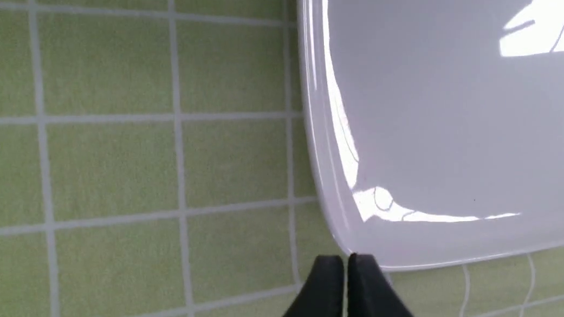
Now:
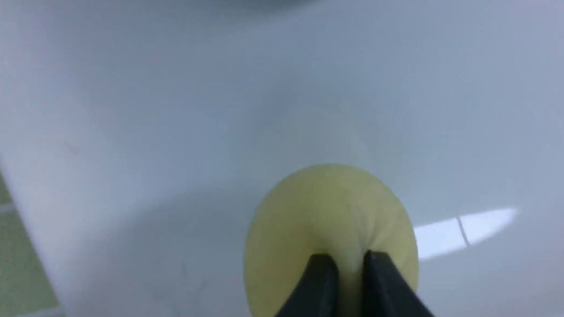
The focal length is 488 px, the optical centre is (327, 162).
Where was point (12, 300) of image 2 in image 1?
[246, 192]
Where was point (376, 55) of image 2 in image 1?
[509, 68]
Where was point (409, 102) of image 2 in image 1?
[521, 104]
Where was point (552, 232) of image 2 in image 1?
out of view
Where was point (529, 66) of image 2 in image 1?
out of view
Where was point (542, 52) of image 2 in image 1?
out of view
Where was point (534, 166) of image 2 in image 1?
out of view
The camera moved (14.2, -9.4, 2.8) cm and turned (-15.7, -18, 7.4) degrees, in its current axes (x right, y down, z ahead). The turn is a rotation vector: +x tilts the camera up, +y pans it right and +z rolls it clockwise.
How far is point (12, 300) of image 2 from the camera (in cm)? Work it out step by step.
Match in image 1: (246, 192)
Lens distortion: small
Corrected for the turn = (246, 192) rotated by (15.7, 18, -7.4) degrees = (397, 56)
Shift in x = 397 - 12 = 385 px
Pixels from centre = 397 - 327 = 70 px
Depth = (focal length · move right - pixels from centre · move ahead) / shift = (488 · 14.2 - 70 · 2.8) / 385 = (6929.6 - 196) / 385 = 6733.6 / 385 = 17.5 cm
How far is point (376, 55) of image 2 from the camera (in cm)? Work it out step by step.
Match in image 1: (509, 68)
Lens distortion: small
Corrected for the turn = (509, 68) rotated by (15.7, 18, -7.4) degrees = (723, -165)
Shift in x = 723 - 376 = 347 px
Pixels from centre = 723 - 327 = 396 px
Depth = (focal length · move right - pixels from centre · move ahead) / shift = (488 · 14.2 - 396 · 2.8) / 347 = (6929.6 - 1108.8) / 347 = 5820.8 / 347 = 16.8 cm
